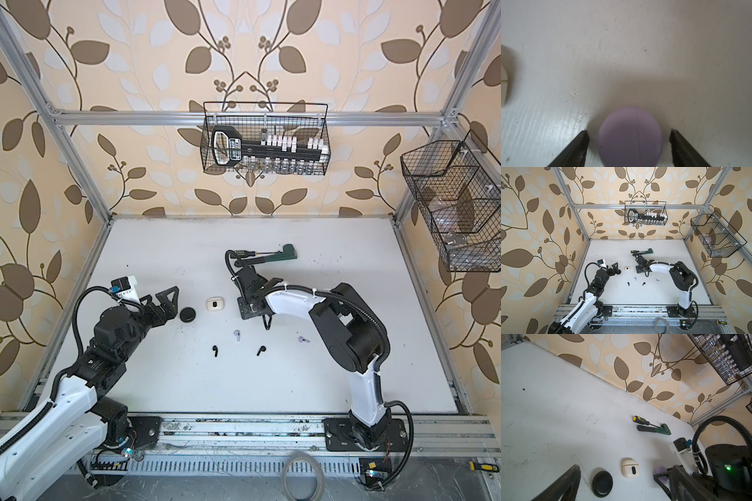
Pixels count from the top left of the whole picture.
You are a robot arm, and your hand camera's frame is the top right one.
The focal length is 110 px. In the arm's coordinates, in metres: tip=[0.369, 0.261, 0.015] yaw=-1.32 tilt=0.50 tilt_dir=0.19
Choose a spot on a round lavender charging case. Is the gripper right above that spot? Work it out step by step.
Round lavender charging case: pixel (630, 142)
Spot straight below the gripper: (627, 137)
Offset right in the picture ≈ 0.001 m
Offset up in the picture ≈ 0.004 m
Picture right, in the arm's axes = (cos(yaw), sin(yaw)) = (cos(-1.32), sin(-1.32)) = (0.248, -0.969)
Picture up, in the arm's axes = (-sin(yaw), cos(yaw)) = (0.969, 0.248)
Move = offset right * picture right + offset up * picture up = 0.001 * (0.248, -0.969) + 0.004 * (0.969, 0.248) = (0.004, 0.000) m
New position = tip + move = (0.369, 0.261) + (0.004, 0.000) = (0.373, 0.261) m
Length of the move = sqrt(0.004^2 + 0.000^2) = 0.004 m
Lined up (within 0.02 m)? 0.004 < 0.02, so yes
